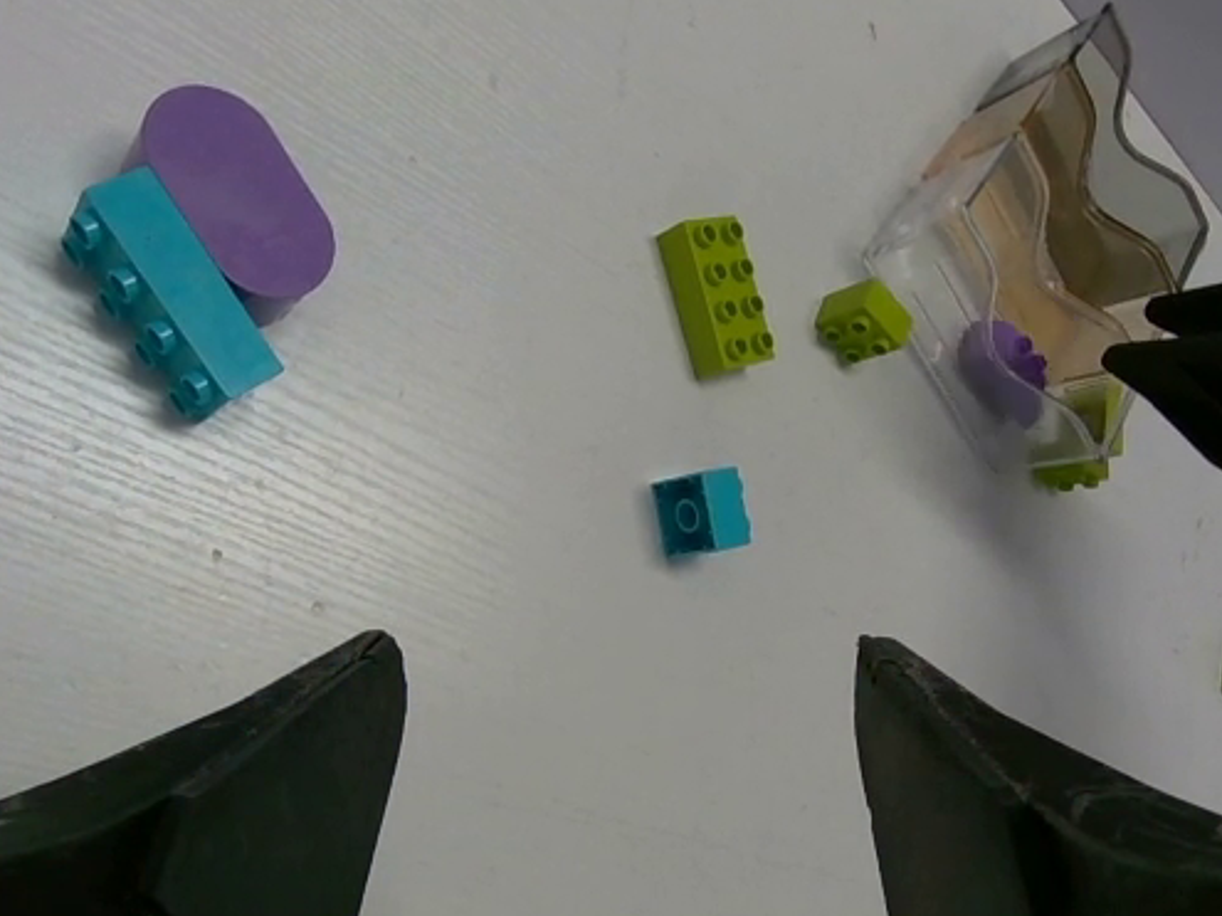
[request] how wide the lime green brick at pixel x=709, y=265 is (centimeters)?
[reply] 3.5 cm
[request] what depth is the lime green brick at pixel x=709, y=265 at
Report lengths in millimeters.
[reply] 399 mm
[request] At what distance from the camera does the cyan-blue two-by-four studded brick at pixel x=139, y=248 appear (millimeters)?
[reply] 256 mm
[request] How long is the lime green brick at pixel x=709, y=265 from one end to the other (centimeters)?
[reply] 6.2 cm
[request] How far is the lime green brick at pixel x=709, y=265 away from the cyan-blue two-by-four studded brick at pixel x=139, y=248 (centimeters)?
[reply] 21.7 cm
